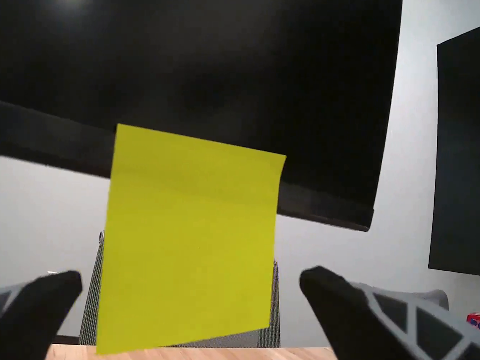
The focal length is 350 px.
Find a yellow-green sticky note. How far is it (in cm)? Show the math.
Position in the image: (190, 208)
Endpoints: (180, 343), (200, 139)
Size in pixels = sqrt((200 - 180)^2 + (343 - 139)^2) = 205 px
Actual size ≈ 7.5 cm
Distance = focal length * actual size / size in pixels = 350 * 7.5 / 205 = 12.8 cm
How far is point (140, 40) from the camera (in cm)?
11.0
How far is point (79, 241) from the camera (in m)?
2.166
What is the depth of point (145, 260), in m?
0.118
